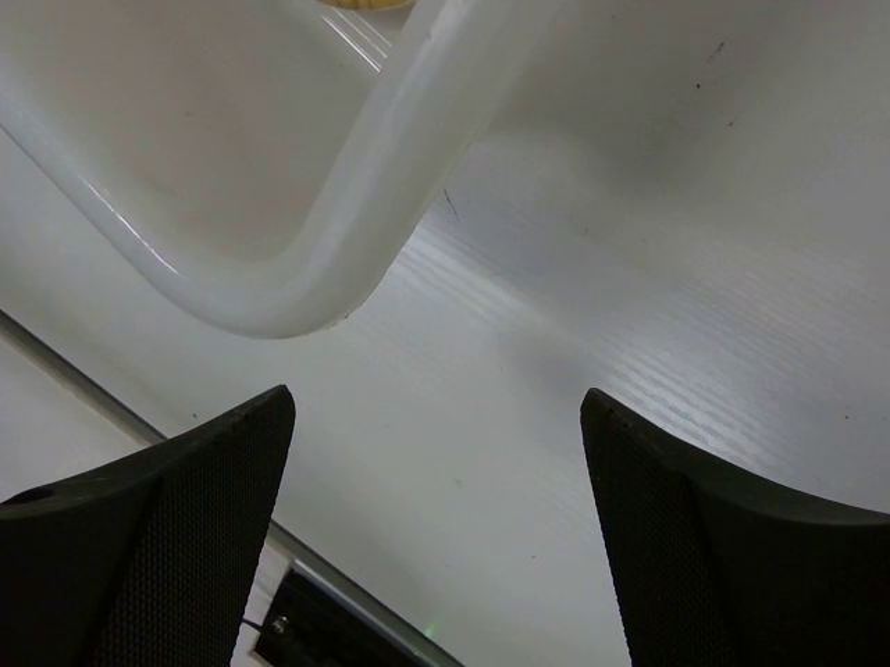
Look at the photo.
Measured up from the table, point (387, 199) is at 0.126 m.
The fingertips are 0.095 m off the table.
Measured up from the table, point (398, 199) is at 0.125 m.
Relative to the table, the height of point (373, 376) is 0.000 m.
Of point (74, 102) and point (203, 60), point (203, 60) is lower.
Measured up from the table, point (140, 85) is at 0.097 m.
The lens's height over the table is 0.214 m.
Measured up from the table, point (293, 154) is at 0.070 m.
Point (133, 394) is 0.000 m above the table.
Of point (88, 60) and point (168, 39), point (168, 39) is lower.
